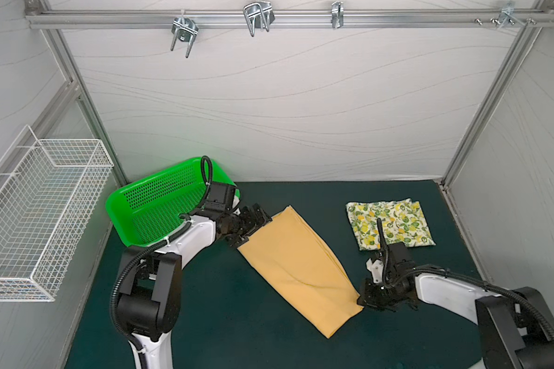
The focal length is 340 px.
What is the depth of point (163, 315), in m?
0.519
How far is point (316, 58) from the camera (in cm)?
91.2
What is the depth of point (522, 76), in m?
0.921
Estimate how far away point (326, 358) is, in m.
0.856
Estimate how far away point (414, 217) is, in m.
1.119
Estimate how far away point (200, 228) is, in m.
0.672
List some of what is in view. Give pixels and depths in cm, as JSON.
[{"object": "white wire basket", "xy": [41, 201], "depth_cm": 75.6}, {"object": "green plastic basket", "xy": [147, 211], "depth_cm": 114.3}]
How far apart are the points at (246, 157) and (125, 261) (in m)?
0.722
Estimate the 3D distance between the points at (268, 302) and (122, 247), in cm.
43.8
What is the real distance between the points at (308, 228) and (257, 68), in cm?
50.1
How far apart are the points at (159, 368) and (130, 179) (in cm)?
84.7
